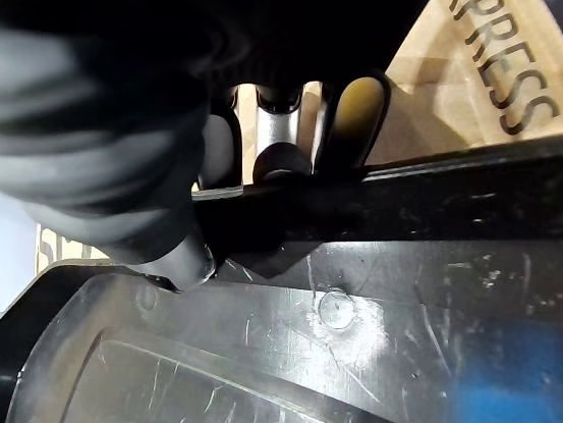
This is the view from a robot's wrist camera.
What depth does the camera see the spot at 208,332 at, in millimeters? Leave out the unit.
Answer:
117
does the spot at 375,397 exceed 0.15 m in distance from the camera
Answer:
Nope.
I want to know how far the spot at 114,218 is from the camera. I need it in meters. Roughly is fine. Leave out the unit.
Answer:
0.06
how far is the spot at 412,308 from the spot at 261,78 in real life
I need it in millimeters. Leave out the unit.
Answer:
74
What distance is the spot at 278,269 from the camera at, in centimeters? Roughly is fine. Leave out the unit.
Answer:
11
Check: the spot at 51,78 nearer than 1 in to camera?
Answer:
Nope.
